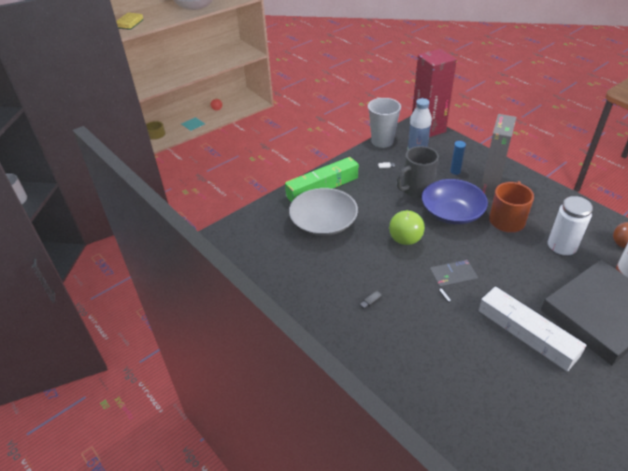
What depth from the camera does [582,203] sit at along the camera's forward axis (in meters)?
1.101

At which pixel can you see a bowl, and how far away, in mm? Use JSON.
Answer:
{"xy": [323, 211], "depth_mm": 1288}

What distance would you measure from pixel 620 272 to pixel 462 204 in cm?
36.8

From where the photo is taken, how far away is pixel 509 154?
8.248ft

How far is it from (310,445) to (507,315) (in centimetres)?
46.0

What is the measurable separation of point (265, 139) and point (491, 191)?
5.094ft

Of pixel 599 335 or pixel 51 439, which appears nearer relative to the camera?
pixel 599 335

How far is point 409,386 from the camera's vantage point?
95.0 centimetres

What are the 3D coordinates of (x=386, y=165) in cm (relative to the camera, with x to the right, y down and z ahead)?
(18.6, -17.9, 140.5)

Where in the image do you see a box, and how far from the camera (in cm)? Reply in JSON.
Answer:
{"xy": [532, 328], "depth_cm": 98.4}

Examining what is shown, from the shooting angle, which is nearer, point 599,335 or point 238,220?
point 599,335

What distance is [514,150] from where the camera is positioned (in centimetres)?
253.4

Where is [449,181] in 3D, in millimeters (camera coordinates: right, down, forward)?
(326, -129, 1302)

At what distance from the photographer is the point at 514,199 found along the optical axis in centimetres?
125.0

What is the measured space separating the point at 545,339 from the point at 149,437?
3.753ft

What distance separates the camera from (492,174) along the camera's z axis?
1274 millimetres

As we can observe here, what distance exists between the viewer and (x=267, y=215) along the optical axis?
50.85 inches

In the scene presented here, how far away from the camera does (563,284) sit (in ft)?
3.622

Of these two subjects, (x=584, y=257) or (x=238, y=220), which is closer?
(x=584, y=257)

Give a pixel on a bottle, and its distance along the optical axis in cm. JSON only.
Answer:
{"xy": [420, 125], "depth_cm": 137.4}
